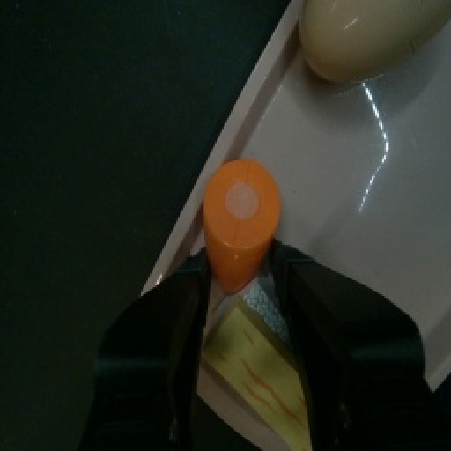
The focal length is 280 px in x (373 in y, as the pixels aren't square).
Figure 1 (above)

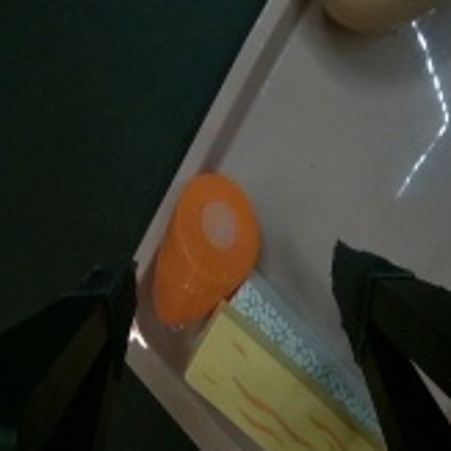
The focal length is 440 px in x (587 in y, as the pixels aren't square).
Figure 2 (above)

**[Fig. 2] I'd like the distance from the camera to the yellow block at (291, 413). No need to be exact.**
around 17 cm

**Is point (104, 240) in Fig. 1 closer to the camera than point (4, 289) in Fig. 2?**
yes

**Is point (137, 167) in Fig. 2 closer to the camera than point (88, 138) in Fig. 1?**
no

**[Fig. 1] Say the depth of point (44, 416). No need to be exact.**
around 20 cm

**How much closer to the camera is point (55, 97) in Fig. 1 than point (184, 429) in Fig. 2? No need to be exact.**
5 cm

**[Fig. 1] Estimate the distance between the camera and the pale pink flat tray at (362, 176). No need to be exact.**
around 15 cm

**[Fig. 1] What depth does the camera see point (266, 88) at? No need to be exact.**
around 15 cm

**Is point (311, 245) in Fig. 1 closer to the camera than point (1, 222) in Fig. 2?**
yes

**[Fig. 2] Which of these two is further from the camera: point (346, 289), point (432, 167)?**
point (432, 167)

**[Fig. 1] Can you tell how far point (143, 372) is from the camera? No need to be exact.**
around 7 cm

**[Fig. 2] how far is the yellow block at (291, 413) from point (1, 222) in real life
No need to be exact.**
around 16 cm

